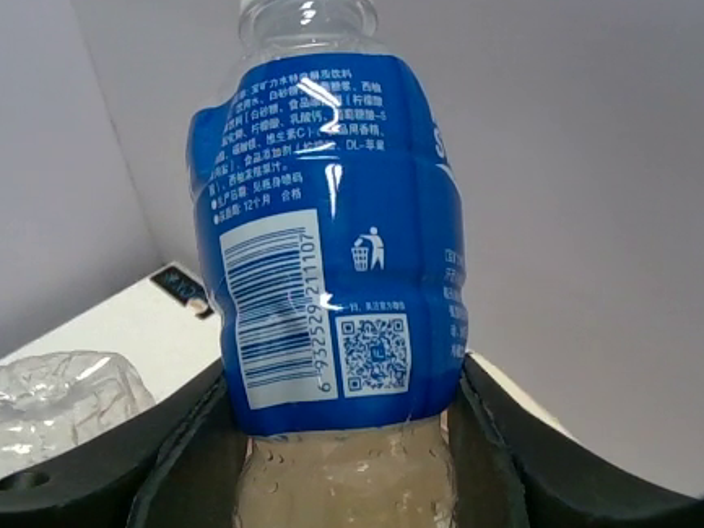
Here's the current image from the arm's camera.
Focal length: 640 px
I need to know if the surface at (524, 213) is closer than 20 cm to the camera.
no
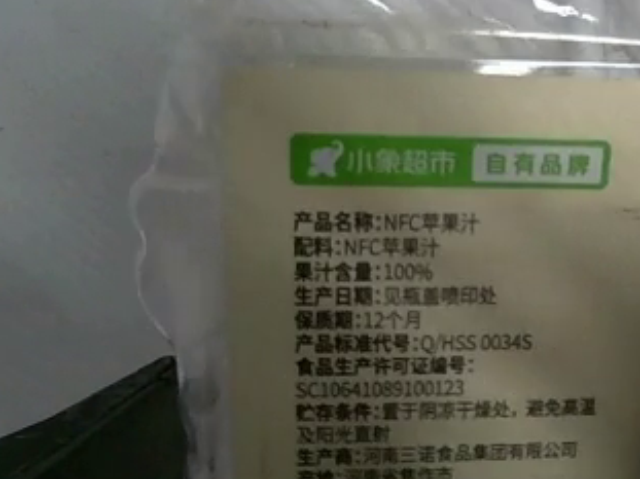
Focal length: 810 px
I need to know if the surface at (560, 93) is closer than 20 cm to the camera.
yes
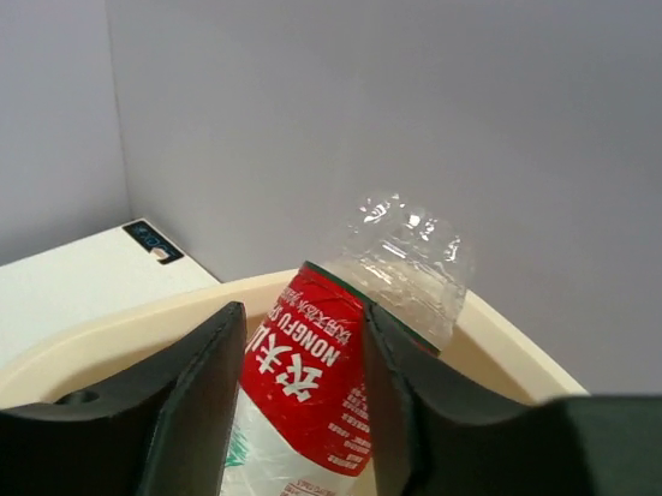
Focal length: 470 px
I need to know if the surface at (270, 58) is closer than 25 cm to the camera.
no
